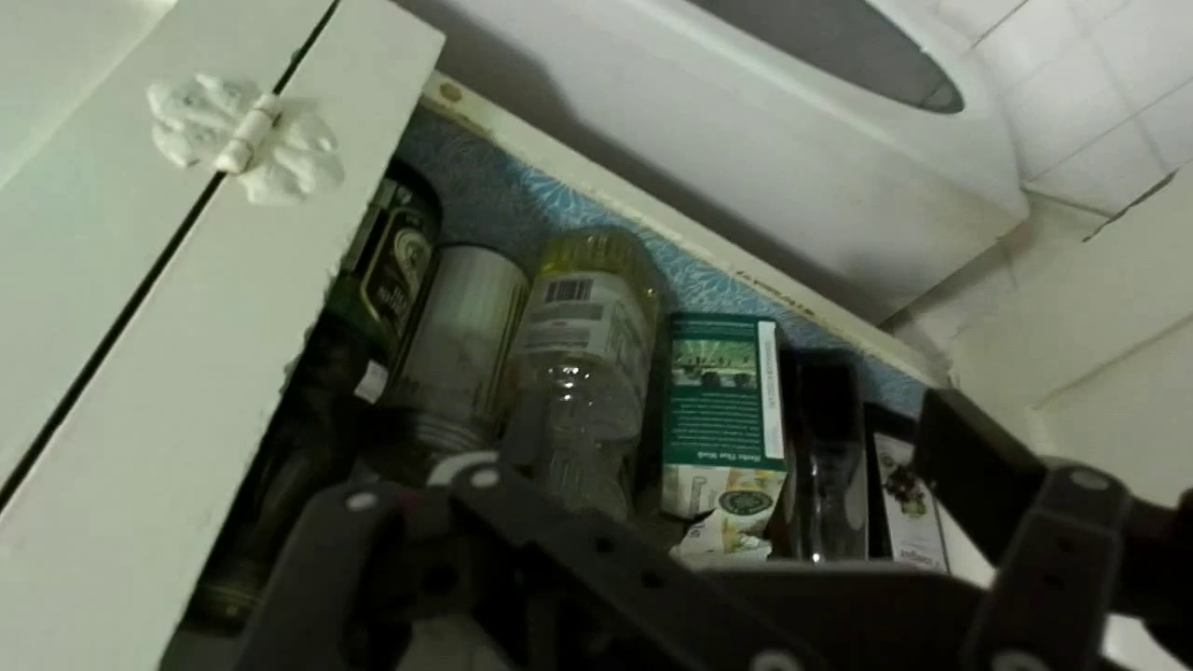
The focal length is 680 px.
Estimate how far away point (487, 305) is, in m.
0.41
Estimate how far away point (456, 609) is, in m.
0.12
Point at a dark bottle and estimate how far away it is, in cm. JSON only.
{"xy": [358, 341], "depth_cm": 31.1}
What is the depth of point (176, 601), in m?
0.17
